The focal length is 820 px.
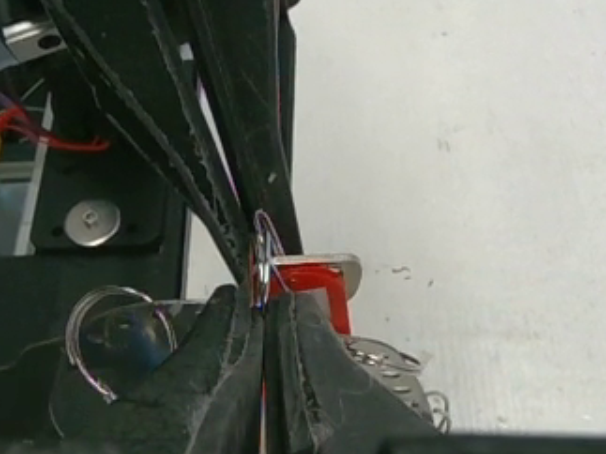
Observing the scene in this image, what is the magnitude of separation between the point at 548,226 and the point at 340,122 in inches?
5.02

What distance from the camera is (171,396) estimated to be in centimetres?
9.4

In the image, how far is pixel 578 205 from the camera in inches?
16.78

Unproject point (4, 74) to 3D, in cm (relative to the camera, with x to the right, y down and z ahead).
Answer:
(-18.5, -9.5, 49.9)

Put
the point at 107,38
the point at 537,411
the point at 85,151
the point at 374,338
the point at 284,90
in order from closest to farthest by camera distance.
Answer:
the point at 107,38
the point at 284,90
the point at 537,411
the point at 374,338
the point at 85,151

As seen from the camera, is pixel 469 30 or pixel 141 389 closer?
pixel 141 389

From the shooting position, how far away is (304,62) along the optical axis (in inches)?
19.39

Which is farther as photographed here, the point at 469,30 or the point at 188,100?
the point at 469,30

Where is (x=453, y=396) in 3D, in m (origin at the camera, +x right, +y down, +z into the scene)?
(0.068, 0.077, 0.374)

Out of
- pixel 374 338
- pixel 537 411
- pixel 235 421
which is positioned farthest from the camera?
pixel 374 338

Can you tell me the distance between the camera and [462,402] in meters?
0.37

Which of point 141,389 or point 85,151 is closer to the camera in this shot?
point 141,389

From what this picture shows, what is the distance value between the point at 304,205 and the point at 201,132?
0.27m

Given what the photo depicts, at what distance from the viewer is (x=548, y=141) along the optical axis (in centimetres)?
45.0

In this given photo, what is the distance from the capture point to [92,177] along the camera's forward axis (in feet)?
1.46

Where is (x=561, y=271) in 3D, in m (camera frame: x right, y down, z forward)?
(0.127, 0.022, 0.405)

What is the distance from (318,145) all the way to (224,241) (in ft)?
0.96

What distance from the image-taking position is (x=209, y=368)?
0.10m

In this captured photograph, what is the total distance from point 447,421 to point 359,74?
216mm

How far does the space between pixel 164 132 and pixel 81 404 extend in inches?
9.82

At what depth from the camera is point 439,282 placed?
1.330ft

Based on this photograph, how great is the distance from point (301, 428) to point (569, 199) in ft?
1.21

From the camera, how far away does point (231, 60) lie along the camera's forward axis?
0.514ft
